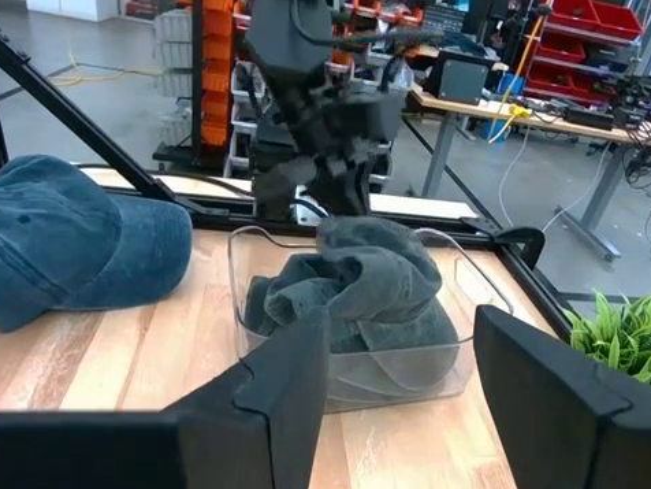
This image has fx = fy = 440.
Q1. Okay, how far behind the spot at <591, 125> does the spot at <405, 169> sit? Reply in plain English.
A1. The additional distance from the camera to the spot at <405, 169>, beyond the spot at <591, 125>, is 91.8 cm.

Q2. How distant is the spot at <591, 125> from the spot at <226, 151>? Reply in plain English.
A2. The spot at <591, 125> lies at a distance from the spot at <226, 151> of about 203.1 cm.

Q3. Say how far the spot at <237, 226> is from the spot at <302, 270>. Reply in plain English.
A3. The real-world distance between the spot at <237, 226> and the spot at <302, 270> is approximately 27.6 cm.

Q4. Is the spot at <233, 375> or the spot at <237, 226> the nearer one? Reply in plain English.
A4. Looking at the spot at <233, 375> and the spot at <237, 226>, what sits nearer the lens is the spot at <233, 375>.

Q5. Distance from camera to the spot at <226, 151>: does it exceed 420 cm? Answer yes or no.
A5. No.

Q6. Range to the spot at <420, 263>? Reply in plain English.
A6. The spot at <420, 263> is at a depth of 39.7 cm.

